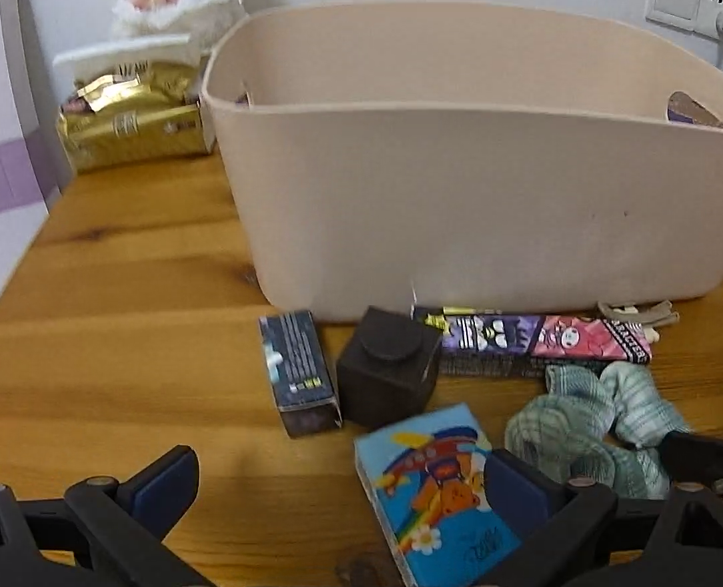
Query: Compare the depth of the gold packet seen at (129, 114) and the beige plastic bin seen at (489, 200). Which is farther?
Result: The gold packet is farther.
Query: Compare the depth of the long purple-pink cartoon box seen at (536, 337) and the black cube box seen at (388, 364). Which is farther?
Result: The long purple-pink cartoon box is farther.
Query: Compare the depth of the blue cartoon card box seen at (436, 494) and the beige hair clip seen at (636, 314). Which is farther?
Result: The beige hair clip is farther.
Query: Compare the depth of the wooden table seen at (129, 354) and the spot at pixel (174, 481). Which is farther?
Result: The wooden table seen at (129, 354) is farther.
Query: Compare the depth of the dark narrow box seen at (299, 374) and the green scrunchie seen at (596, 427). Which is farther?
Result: The dark narrow box is farther.
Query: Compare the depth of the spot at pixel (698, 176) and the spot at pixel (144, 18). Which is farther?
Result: The spot at pixel (144, 18) is farther.
